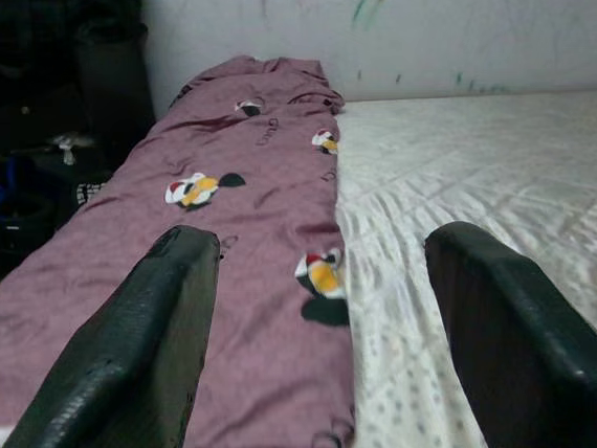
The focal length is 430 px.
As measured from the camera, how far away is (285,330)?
1.329 ft

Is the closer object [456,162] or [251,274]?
[251,274]

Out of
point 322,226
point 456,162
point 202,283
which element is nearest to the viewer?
point 202,283

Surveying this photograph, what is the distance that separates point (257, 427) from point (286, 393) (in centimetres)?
3.6

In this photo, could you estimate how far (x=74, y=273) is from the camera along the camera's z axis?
52.5cm

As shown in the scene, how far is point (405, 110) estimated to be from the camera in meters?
1.17

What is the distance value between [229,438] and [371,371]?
0.14m

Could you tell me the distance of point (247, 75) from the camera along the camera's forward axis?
118.7 centimetres

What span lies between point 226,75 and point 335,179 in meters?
0.63

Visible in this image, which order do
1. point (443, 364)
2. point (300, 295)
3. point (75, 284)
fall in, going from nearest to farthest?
point (443, 364), point (300, 295), point (75, 284)

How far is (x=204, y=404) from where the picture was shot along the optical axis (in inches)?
13.21

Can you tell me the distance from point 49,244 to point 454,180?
0.66 meters

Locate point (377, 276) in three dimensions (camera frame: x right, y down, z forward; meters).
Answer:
(0.095, 0.063, 0.512)

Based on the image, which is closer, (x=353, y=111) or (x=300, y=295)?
(x=300, y=295)

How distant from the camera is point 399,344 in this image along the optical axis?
16.29 inches

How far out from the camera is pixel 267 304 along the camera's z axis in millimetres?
433

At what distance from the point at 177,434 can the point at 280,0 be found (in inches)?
51.97

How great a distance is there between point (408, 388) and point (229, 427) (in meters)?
0.15

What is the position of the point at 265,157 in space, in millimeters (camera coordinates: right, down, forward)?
(-64, -130, 826)

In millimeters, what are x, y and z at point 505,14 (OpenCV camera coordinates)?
(591, -600, 1197)

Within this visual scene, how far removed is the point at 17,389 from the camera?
0.37m

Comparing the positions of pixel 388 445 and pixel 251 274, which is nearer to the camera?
pixel 388 445

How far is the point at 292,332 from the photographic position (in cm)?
40.2
